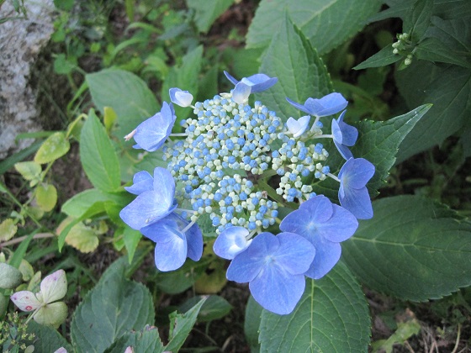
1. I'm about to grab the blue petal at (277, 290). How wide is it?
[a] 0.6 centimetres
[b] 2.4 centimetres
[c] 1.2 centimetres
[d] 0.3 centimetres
[b]
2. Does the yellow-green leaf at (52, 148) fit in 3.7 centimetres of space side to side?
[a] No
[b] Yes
[b]
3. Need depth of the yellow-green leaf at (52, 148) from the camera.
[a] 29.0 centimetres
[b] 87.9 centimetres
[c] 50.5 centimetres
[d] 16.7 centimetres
[c]
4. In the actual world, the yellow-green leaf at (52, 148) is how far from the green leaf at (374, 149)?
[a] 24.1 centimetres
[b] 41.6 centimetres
[a]
